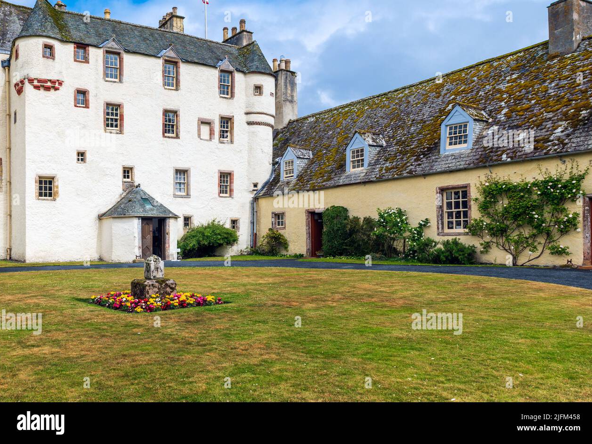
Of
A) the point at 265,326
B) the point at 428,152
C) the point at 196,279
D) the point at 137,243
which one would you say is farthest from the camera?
the point at 137,243

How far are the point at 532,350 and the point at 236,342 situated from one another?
407 cm

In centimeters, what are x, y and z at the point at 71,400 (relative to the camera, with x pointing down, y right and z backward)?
(177, -222, -519)

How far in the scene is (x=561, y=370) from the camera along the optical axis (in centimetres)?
611

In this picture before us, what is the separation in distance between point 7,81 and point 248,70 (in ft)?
47.4

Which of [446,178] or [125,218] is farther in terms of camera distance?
[125,218]

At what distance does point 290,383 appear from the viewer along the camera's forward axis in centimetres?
572

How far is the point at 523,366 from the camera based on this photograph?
20.7ft

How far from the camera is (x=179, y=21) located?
120 feet

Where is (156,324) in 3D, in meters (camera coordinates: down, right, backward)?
(1.75, -2.39, -9.00)

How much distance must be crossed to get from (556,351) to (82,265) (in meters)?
22.8

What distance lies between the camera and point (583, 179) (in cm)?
1842

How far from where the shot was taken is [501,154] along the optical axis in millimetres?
20913

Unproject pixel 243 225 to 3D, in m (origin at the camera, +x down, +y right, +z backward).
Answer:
(0.20, -3.53, -35.21)

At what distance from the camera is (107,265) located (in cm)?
2528

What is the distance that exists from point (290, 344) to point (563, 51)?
2149 cm

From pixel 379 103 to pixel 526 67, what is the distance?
9402 millimetres

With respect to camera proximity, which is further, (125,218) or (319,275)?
(125,218)

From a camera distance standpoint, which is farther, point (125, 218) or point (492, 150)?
point (125, 218)

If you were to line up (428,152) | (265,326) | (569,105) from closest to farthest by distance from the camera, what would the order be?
(265,326), (569,105), (428,152)

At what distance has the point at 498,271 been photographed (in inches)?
692

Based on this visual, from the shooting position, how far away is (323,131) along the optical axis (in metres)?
34.2

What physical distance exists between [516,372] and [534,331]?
7.59ft
